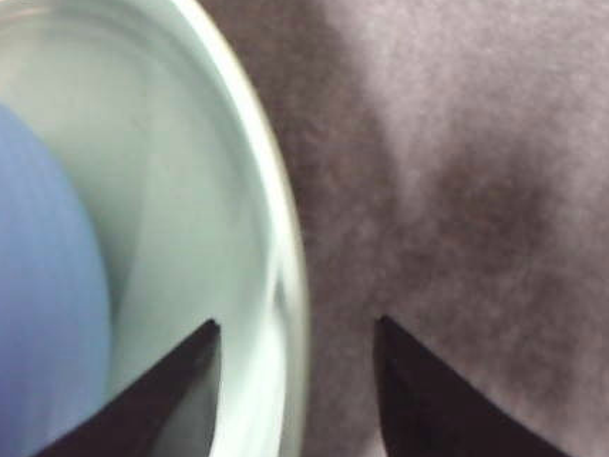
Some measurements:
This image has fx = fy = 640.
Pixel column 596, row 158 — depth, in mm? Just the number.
113
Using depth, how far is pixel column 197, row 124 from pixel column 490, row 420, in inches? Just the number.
3.8
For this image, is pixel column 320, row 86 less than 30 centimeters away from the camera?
Yes.
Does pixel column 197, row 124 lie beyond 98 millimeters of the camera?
Yes.
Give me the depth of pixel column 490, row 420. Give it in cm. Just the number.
8.6
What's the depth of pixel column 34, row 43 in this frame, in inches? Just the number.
6.9
